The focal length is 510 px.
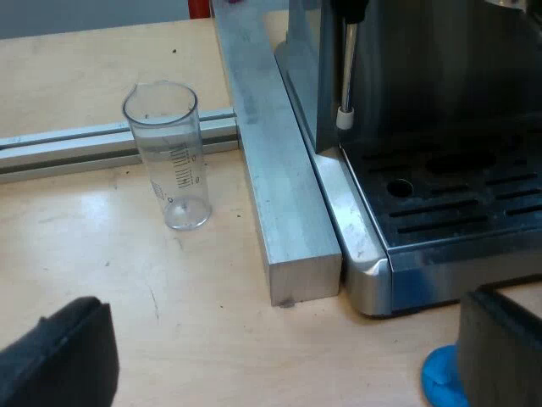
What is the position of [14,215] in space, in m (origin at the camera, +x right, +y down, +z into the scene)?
(-0.226, 0.000, 0.445)

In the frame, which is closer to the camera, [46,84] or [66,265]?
[66,265]

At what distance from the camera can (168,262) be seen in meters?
0.406

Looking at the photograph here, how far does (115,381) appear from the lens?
12.2 centimetres

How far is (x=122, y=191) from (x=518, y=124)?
1.115 feet

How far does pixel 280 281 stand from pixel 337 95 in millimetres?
140

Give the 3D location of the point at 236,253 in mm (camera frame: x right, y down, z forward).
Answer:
(-33, 30, 409)

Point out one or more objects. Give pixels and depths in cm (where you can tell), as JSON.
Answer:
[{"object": "espresso machine", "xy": [423, 102], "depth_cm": 39.1}, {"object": "measuring glass", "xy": [167, 157]}, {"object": "drip tray", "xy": [457, 208], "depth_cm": 35.9}, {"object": "blue tamper", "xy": [440, 377], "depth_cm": 32.1}, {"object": "table", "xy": [85, 280], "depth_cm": 39.7}, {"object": "steam wand", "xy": [347, 76], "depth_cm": 35.7}]

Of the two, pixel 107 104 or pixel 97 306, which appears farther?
pixel 107 104

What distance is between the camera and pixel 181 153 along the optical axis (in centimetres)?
37.0

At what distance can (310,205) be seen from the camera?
37.2 cm

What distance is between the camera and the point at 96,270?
1.320ft

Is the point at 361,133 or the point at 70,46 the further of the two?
the point at 70,46

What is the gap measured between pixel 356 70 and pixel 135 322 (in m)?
0.237

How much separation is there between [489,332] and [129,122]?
0.973 ft

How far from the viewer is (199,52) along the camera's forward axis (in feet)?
2.023

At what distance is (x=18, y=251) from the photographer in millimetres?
418

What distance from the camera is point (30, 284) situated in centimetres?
39.6
